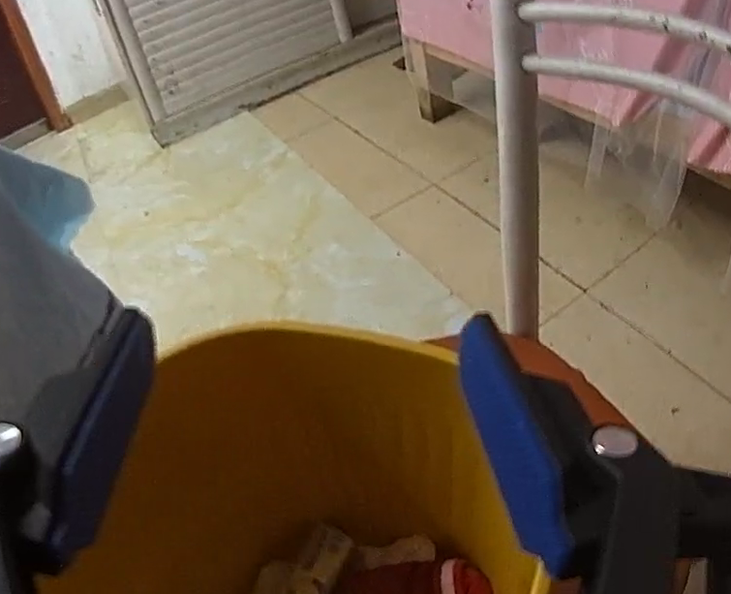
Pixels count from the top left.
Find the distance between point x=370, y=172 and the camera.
1.527 m.
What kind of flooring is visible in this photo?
The floor is covered partly with beige tiles and partly with a pale, marble-patterned surface.
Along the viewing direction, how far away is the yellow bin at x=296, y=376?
0.311 m.
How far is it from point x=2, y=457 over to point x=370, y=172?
1.498 m.
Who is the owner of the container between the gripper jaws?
It is not possible to tell from the photo who owns the container.
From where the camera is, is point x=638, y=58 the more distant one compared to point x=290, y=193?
No.
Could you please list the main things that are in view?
In view are a yellow container with a few items inside, two blue-padded gripper jaws, a light-coloured metal frame with curved bars, a pink covering with clear plastic, a slatted panel, and some grey and light blue material.
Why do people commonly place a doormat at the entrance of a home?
A doormat allows people to wipe dirt and moisture from their shoes before they step inside.
